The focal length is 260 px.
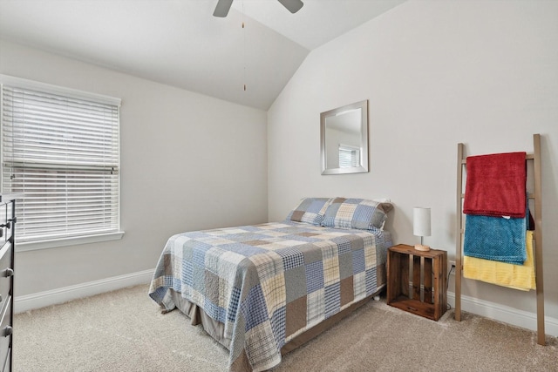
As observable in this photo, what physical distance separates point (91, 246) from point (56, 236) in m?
0.31

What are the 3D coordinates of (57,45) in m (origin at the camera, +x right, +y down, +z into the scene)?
(-2.07, -1.31, 2.45)

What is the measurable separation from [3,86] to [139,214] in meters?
1.62

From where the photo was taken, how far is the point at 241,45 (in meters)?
3.14

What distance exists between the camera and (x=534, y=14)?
1.98m

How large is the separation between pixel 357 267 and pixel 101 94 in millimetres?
3086

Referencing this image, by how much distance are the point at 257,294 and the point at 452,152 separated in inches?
84.3

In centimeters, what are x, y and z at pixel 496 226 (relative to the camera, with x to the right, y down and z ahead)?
(166, 31, 200)

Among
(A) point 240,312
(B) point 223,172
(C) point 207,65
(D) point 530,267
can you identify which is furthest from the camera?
(B) point 223,172

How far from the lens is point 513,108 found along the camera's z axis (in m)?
2.09

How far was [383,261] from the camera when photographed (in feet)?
8.23

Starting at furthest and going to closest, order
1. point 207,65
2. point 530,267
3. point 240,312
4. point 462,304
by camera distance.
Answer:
1. point 207,65
2. point 462,304
3. point 530,267
4. point 240,312

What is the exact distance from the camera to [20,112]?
2377 mm

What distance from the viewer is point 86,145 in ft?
8.93

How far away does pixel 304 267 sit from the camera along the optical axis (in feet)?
5.90

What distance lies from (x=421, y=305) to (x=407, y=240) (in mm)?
622

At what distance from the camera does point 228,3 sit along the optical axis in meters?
1.98

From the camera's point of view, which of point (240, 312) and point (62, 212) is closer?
point (240, 312)

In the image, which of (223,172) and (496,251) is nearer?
(496,251)

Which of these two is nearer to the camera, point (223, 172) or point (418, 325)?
point (418, 325)

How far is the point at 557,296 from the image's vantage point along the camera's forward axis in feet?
6.26

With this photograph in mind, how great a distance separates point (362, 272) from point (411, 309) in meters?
0.55

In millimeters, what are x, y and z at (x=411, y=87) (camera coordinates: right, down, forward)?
(1341, -1000, 2660)
